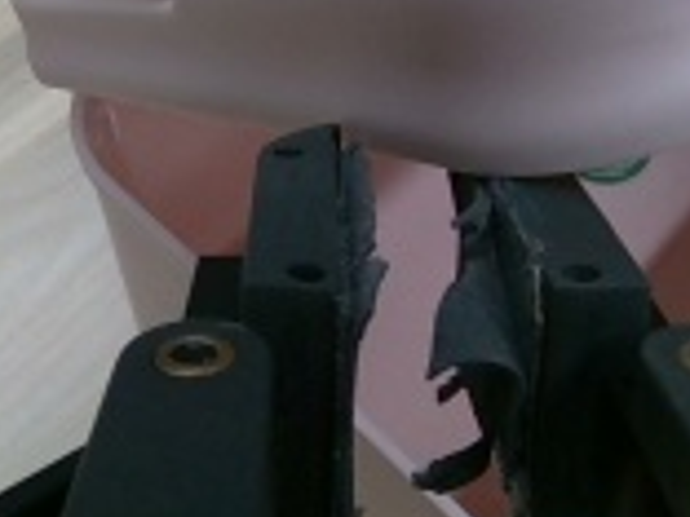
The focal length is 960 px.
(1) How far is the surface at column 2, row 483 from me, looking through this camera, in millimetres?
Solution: Roughly 288 millimetres.
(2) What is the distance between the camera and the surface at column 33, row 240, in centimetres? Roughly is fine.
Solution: Looks like 32 centimetres.
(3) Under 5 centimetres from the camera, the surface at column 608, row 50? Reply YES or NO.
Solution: NO
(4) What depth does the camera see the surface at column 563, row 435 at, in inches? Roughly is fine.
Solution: About 3 inches from the camera.
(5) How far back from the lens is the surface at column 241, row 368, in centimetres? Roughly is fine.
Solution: I'd say 7 centimetres.
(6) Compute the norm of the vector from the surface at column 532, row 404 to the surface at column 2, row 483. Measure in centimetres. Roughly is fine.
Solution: The distance is about 24 centimetres.
